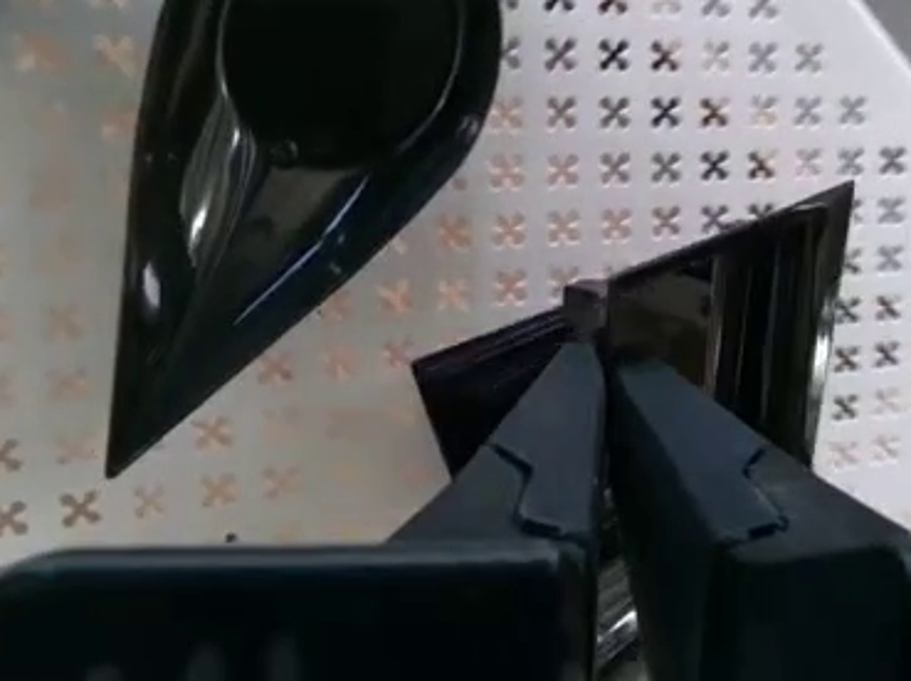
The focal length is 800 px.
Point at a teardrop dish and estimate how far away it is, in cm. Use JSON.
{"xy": [312, 127], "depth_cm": 12.9}
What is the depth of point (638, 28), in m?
0.160
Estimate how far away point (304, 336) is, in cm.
14.9
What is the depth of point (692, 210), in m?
0.168
